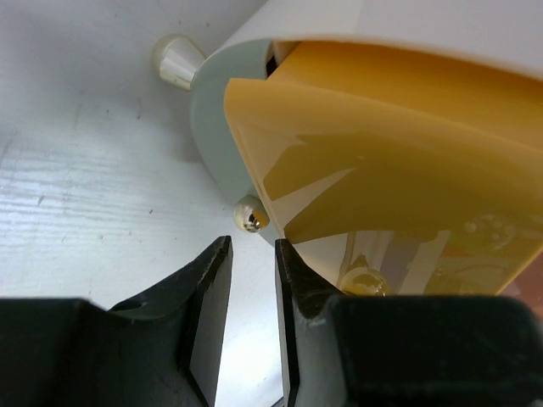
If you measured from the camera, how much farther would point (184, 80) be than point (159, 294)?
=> ~0.106 meters
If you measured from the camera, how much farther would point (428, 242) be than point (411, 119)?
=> ~0.024 meters
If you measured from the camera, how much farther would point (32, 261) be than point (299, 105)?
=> ~0.073 meters
